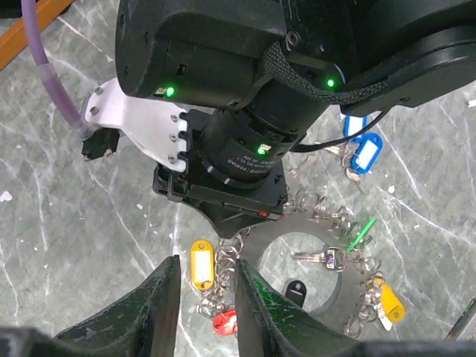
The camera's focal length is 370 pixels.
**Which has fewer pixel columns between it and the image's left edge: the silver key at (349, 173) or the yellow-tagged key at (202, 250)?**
The yellow-tagged key

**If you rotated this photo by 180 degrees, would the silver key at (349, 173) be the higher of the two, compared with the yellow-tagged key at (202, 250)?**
No

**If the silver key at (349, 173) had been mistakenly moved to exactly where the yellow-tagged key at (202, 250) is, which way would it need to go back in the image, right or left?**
Right

